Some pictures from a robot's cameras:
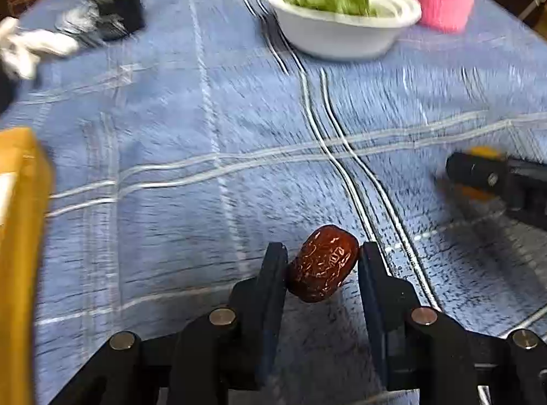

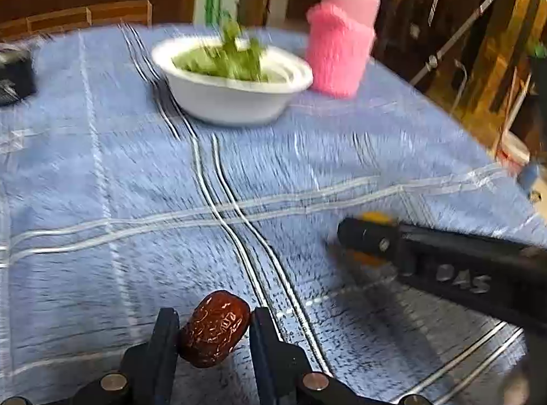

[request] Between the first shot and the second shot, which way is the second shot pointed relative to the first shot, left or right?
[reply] right
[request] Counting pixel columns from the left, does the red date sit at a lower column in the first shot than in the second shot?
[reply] no
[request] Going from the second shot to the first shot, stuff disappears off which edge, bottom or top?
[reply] top
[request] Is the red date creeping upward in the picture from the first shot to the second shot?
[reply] no
